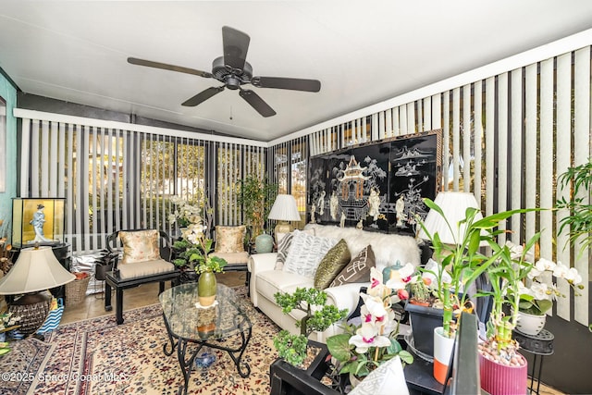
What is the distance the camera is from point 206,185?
187 inches

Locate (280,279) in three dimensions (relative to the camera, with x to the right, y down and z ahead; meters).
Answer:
(-0.16, 0.84, 2.68)

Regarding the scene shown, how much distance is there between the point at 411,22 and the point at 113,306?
4.23 meters

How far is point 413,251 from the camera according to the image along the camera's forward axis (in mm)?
2381

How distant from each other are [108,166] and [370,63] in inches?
154

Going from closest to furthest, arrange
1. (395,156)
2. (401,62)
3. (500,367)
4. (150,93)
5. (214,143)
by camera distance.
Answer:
(500,367) → (401,62) → (395,156) → (150,93) → (214,143)

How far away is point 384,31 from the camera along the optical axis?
1925 millimetres

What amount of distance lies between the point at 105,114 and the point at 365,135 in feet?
13.1

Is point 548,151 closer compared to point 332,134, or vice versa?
point 548,151

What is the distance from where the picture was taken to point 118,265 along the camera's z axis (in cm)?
321

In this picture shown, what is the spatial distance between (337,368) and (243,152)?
4568 mm

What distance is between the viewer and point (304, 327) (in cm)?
100

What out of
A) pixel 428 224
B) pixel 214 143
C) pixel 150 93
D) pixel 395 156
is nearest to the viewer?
pixel 428 224

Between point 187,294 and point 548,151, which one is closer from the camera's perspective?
point 548,151

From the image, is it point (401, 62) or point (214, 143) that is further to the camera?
point (214, 143)

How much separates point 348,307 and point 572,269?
1.24m

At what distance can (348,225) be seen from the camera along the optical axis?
3.38 m

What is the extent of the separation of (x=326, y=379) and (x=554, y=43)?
113 inches

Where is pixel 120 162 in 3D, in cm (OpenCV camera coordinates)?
(-270, -54, 402)

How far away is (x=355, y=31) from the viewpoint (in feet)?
6.40

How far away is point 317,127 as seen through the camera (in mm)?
3908

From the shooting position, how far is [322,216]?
3816 millimetres

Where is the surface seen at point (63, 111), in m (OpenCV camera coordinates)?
(-3.42, -1.27, 3.84)
